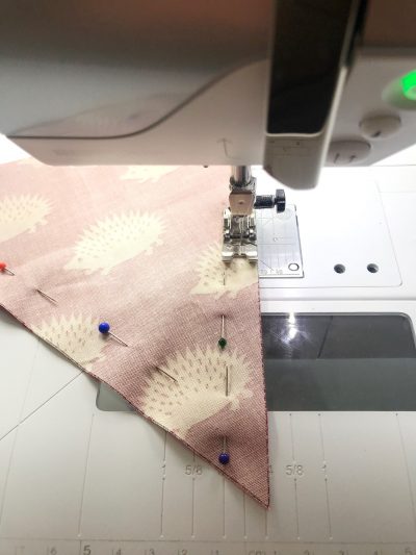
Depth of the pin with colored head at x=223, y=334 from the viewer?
Around 10.1 inches

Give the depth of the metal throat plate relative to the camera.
Around 10.9 inches

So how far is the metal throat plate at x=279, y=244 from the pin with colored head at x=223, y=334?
Around 2.0 inches

